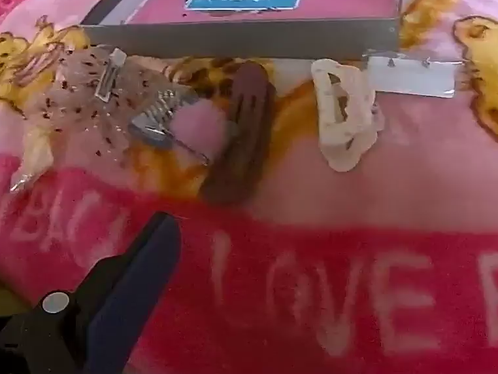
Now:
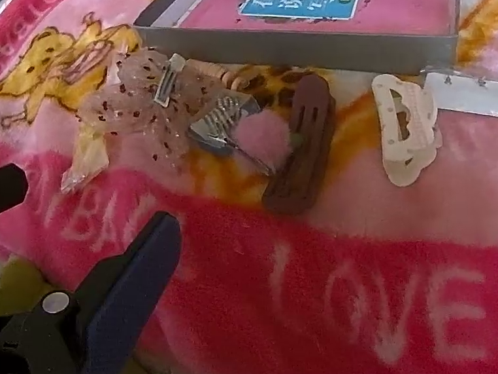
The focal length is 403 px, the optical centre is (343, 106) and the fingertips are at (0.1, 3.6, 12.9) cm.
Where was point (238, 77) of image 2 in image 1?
[180, 70]
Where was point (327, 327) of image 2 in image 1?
[269, 320]
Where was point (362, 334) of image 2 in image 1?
[305, 326]
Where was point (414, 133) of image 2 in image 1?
[351, 116]
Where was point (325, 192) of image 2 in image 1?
[264, 181]
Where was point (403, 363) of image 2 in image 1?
[349, 356]
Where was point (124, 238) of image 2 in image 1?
[69, 236]
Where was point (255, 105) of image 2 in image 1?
[194, 96]
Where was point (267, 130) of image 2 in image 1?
[206, 121]
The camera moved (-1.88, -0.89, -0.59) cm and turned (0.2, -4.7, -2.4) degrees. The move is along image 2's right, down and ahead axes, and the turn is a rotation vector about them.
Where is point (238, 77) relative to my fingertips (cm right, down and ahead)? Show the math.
In image 1: (180, 70)
Lens distortion: too large to triangulate
Depth by eye ~ 31.5 cm
Right of the camera ~ -8.4 cm
Down from the camera ~ -2.3 cm
Offset = (right, down, depth) - fingertips = (-8.4, -2.3, 31.5) - (0.1, 3.6, 12.9) = (-8.5, -5.9, 18.6) cm
Would closing now pinch that exact spot? no
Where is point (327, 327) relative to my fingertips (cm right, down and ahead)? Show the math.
In image 1: (269, 320)
Lens distortion: too large to triangulate
Depth by eye ~ 18.8 cm
Right of the camera ~ -0.9 cm
Down from the camera ~ 11.6 cm
Offset = (right, down, depth) - fingertips = (-0.9, 11.6, 18.8) - (0.1, 3.6, 12.9) = (-1.0, 8.0, 5.9) cm
Would closing now pinch that exact spot? no
